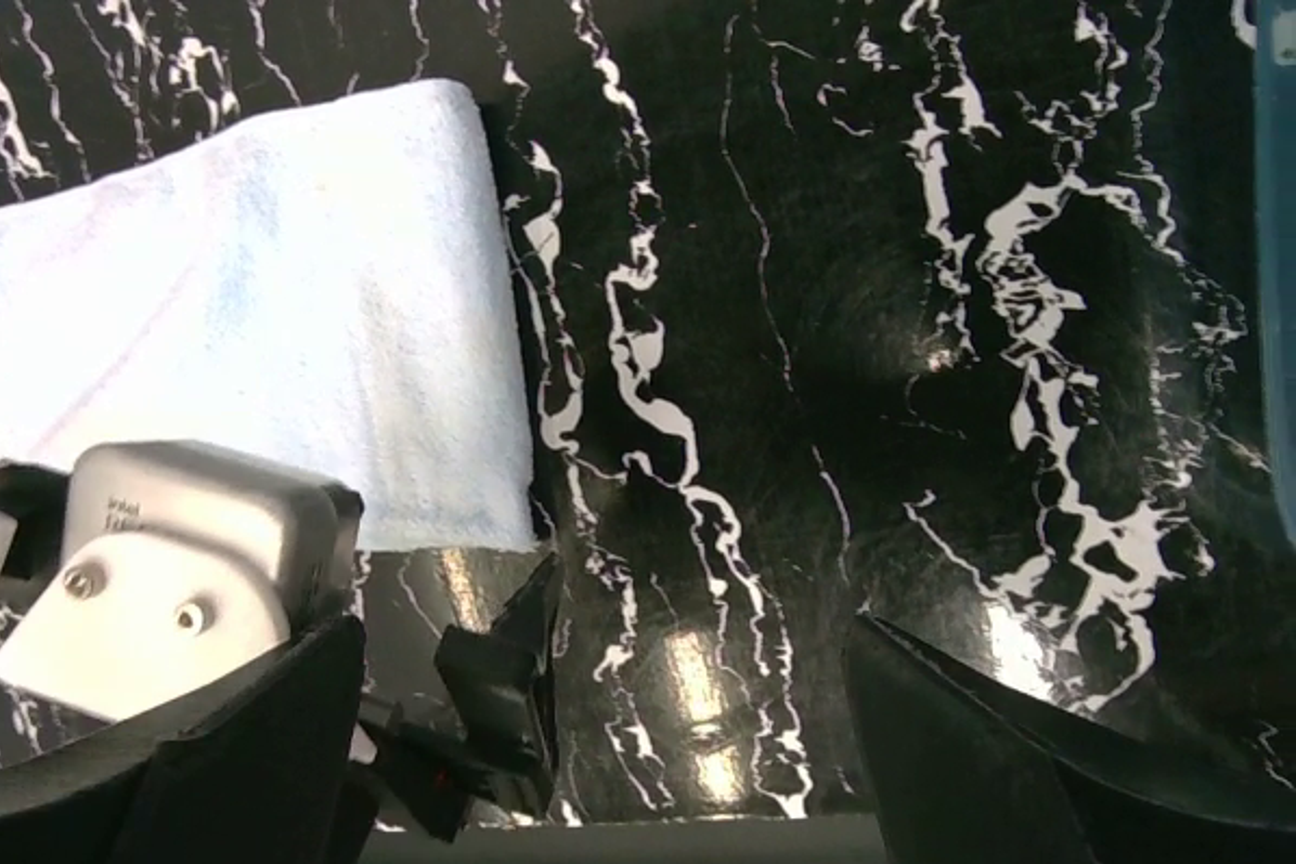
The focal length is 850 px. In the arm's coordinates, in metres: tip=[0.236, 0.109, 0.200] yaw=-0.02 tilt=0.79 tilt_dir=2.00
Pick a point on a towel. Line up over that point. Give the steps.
Towel: pixel (282, 291)
Spot straight below the gripper: (810, 496)
Error right in the image ≈ -0.230 m
Error up in the image ≈ 0.084 m
Image right, in the arm's axes = (cos(yaw), sin(yaw)) = (cos(-0.02), sin(-0.02)) = (1.000, -0.020)
Image up, in the arm's axes = (-sin(yaw), cos(yaw)) = (0.020, 1.000)
Move = error right * image right + error up * image up = -0.230 * (1.000, -0.020) + 0.084 * (0.020, 1.000) = (-0.228, 0.089) m
Target = tip + move = (0.236, 0.109) + (-0.228, 0.089) = (0.008, 0.198) m
Distance to move = sqrt((-0.228)^2 + 0.089^2) = 0.245 m
Lined up before moving (within 0.02 m)? 0.245 >= 0.02, so no
